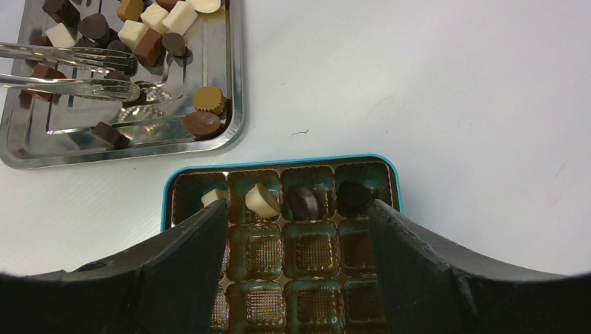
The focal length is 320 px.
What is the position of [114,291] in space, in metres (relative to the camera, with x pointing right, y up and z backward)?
(-0.033, -0.023, -0.059)

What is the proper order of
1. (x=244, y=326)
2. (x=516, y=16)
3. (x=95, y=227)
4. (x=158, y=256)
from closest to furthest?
(x=158, y=256), (x=244, y=326), (x=95, y=227), (x=516, y=16)

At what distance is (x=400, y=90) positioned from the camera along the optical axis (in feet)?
1.058

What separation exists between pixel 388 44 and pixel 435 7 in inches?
2.80

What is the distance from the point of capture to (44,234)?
1.026 ft

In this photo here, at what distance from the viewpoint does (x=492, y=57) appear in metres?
0.324

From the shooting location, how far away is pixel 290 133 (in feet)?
1.048

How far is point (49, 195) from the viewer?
0.324m

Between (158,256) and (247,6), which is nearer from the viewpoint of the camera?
(158,256)

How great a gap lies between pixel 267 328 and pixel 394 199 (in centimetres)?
14.6

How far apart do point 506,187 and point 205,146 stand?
0.283 meters

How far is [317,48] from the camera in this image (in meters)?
0.345

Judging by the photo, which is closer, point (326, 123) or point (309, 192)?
point (309, 192)

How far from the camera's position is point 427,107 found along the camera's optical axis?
1.033ft

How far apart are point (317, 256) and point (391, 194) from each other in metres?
0.084

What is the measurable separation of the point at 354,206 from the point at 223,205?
0.149 metres

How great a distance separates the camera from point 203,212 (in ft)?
0.407

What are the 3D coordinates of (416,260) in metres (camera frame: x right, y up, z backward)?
(0.033, -0.025, -0.086)

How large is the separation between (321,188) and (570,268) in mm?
220

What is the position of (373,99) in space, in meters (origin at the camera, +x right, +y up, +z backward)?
(0.079, 0.068, -0.322)

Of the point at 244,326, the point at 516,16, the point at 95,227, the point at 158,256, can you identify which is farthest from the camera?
the point at 516,16

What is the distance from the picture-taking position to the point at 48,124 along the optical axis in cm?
34.8

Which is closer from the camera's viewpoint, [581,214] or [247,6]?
[581,214]
